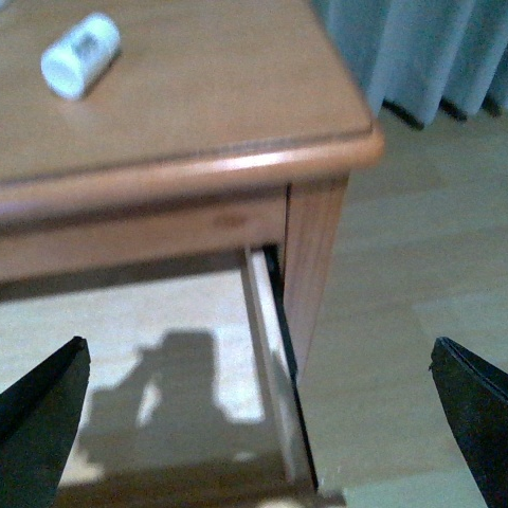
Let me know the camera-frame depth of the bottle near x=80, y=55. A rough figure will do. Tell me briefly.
Looks like 10 inches.
